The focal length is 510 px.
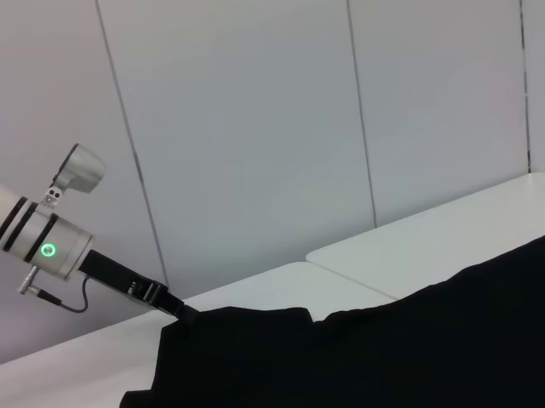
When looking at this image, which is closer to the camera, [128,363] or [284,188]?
[128,363]

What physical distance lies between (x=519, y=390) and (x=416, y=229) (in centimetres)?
49.0

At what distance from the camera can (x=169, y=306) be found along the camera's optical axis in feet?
1.975

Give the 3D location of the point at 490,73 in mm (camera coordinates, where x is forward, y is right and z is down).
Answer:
(1035, 422, -263)

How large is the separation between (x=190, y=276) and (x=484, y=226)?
493 mm

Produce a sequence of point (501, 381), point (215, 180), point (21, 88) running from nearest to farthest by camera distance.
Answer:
point (501, 381)
point (21, 88)
point (215, 180)

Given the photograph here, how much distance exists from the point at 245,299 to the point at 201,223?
16.7 cm

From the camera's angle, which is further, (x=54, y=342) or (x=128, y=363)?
(x=54, y=342)

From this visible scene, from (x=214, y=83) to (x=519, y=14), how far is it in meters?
0.655

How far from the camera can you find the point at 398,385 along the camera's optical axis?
1.529 ft

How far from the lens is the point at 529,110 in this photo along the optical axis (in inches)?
43.15

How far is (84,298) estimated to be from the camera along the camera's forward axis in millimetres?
779

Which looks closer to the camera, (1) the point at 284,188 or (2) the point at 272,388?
(2) the point at 272,388

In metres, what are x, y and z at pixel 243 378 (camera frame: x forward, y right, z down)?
(0.522, -0.035, 0.175)

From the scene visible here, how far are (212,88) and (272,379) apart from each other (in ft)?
1.539

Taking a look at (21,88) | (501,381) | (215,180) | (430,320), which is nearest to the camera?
(501,381)

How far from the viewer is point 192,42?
776mm

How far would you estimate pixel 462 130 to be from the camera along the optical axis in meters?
1.035

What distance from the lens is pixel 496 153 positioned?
42.94 inches

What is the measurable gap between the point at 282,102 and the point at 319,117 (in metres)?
0.076

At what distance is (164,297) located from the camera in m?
0.593

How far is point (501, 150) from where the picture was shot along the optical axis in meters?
1.095

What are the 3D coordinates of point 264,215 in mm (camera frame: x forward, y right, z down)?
(883, -23, 17)
